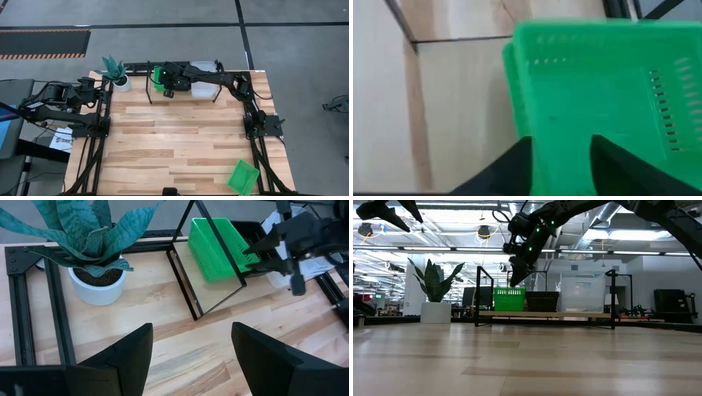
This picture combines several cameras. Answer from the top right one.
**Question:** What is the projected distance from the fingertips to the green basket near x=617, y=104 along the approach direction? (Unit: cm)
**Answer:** Estimated 10.2 centimetres.

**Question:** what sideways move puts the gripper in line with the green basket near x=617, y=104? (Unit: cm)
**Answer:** 5.9 centimetres right, approximately.

